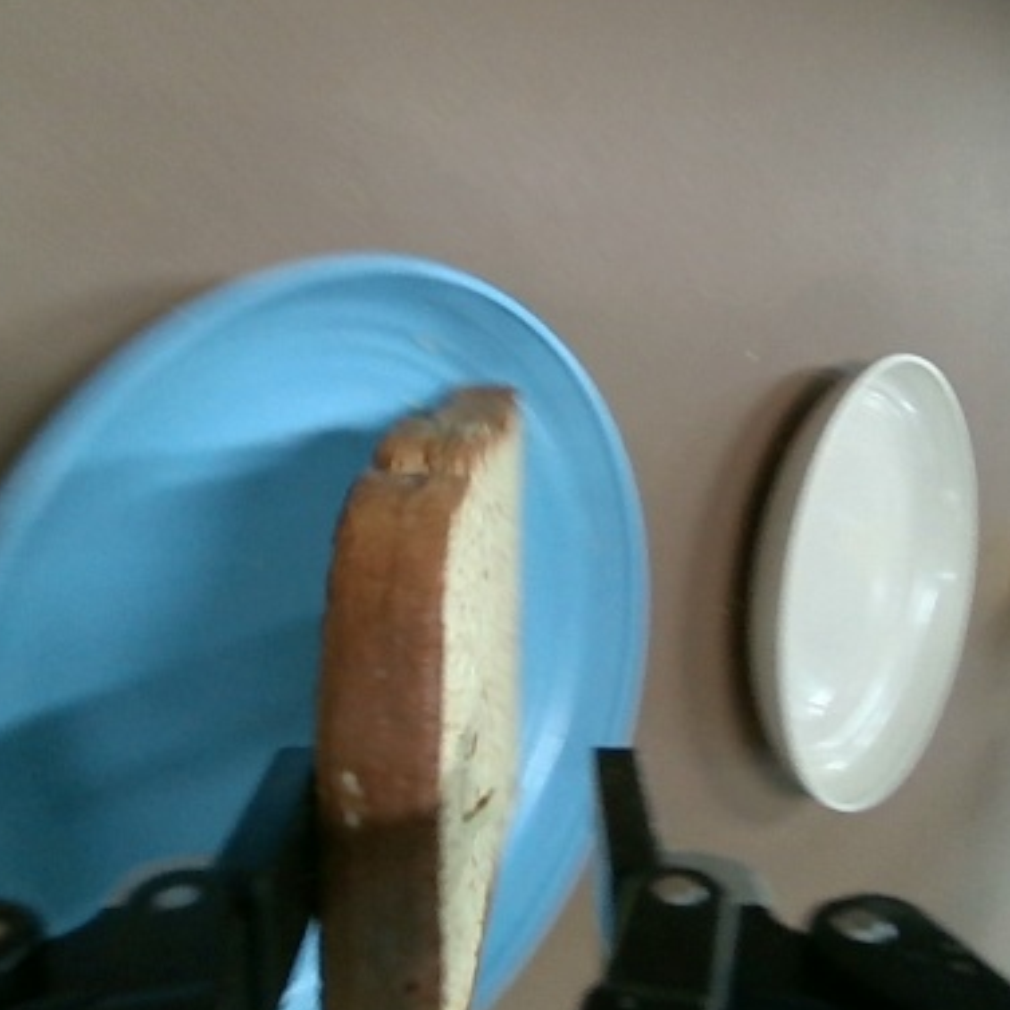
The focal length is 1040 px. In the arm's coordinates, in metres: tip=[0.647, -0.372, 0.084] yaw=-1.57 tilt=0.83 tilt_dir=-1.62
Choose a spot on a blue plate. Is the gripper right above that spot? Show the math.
Blue plate: pixel (119, 668)
Going straight down, the gripper lands at: (184, 674)
Gap right in the picture ≈ -0.015 m
Gap up in the picture ≈ 0.006 m
Picture right, in the arm's axes = (cos(yaw), sin(yaw)) = (cos(-1.57), sin(-1.57)) = (0.001, -1.000)
Picture up, in the arm's axes = (-sin(yaw), cos(yaw)) = (1.000, 0.001)
Move = gap right × picture right + gap up × picture up = -0.015 × (0.001, -1.000) + 0.006 × (1.000, 0.001) = (0.006, 0.015) m
New position = tip + move = (0.647, -0.372) + (0.006, 0.015) = (0.653, -0.357) m
Length of the move = √(0.006² + 0.015²) = 0.016 m
Lined up (within 0.02 m)? 0.016 < 0.02, so yes
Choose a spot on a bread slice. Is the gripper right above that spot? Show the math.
Bread slice: pixel (421, 625)
Going straight down, the gripper lands at: (184, 674)
Gap right in the picture ≈ -0.020 m, after correcting for the viewing angle (in raw pixels, the point is right of the landing spot)
Gap up in the picture ≈ 0.038 m
Picture right, in the arm's axes = (cos(yaw), sin(yaw)) = (cos(-1.57), sin(-1.57)) = (0.001, -1.000)
Picture up, in the arm's axes = (-sin(yaw), cos(yaw)) = (1.000, 0.001)
Move = gap right × picture right + gap up × picture up = -0.020 × (0.001, -1.000) + 0.038 × (1.000, 0.001) = (0.038, 0.020) m
New position = tip + move = (0.647, -0.372) + (0.038, 0.020) = (0.685, -0.352) m
Length of the move = √(0.038² + 0.020²) = 0.043 m
Lined up (within 0.02 m)? 0.043 ≥ 0.02, so no
